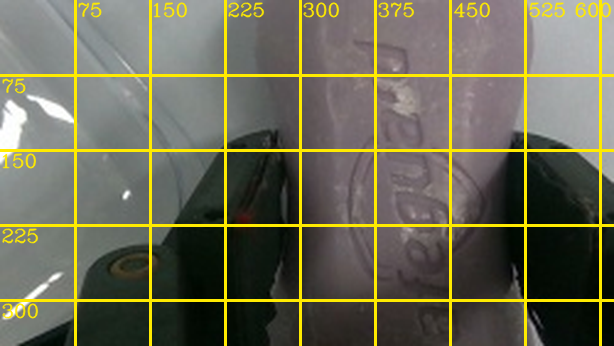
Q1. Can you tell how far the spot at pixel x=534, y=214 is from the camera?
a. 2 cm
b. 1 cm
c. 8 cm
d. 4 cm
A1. c

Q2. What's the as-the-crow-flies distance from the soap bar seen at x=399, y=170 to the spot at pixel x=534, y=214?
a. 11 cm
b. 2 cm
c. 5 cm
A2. b

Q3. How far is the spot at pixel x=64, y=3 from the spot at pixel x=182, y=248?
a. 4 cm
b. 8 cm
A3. b

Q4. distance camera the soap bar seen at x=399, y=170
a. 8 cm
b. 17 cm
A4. a

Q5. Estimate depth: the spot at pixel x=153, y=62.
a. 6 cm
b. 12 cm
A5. b

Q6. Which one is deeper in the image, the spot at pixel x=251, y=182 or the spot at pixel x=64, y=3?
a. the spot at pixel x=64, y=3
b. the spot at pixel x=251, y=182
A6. a

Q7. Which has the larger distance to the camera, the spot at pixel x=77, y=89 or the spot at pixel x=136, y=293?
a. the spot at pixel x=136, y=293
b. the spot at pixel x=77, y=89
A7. b

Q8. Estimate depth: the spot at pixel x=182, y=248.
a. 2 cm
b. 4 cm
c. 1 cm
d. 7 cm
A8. d

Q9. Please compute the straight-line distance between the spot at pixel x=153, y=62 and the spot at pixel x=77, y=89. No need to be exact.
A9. 2 cm

